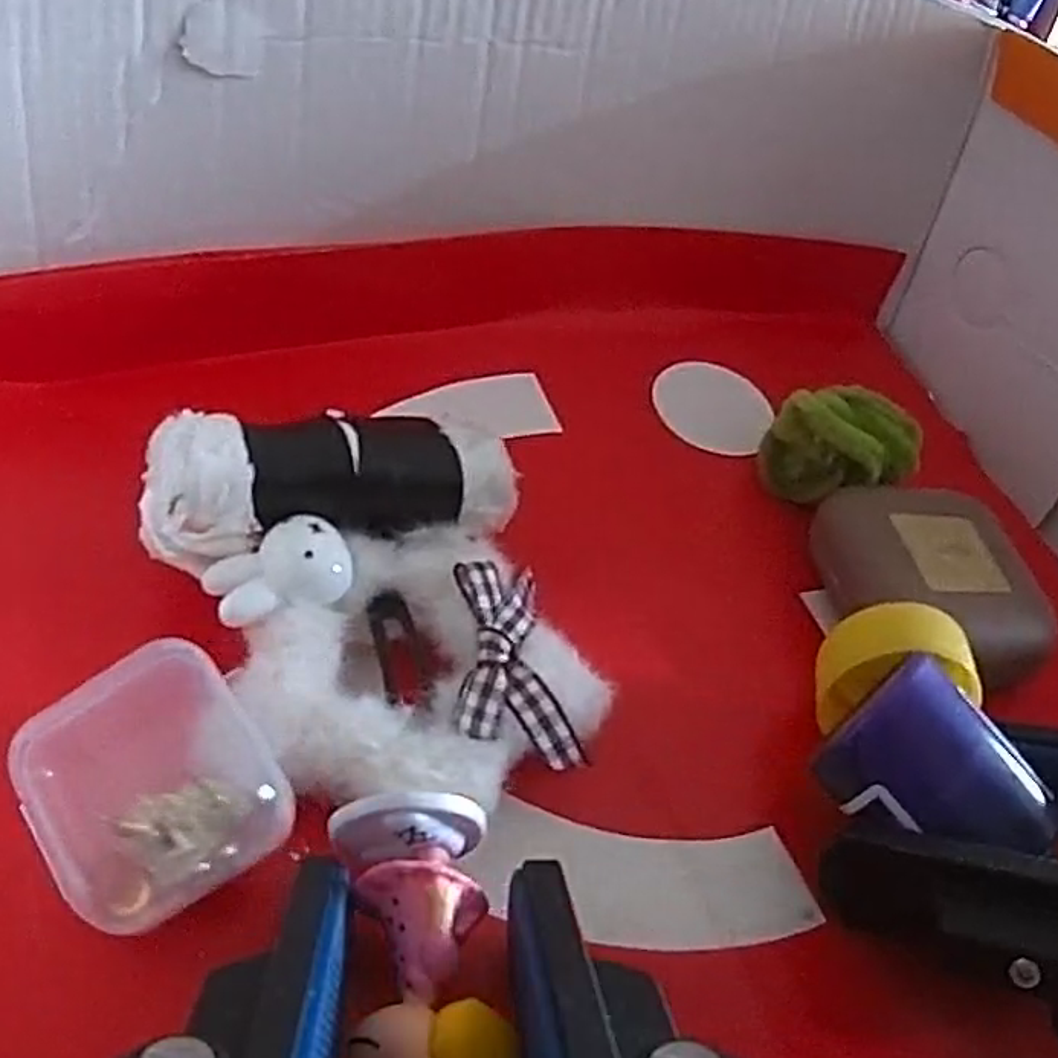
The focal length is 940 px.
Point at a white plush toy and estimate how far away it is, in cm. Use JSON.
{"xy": [304, 561], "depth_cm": 14.4}
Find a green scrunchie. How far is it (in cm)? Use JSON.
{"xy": [848, 435], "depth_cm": 17.9}
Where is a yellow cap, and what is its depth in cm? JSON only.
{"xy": [872, 643], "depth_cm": 14.6}
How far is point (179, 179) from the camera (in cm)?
16.8
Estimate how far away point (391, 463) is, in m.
0.153
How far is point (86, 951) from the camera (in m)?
0.119
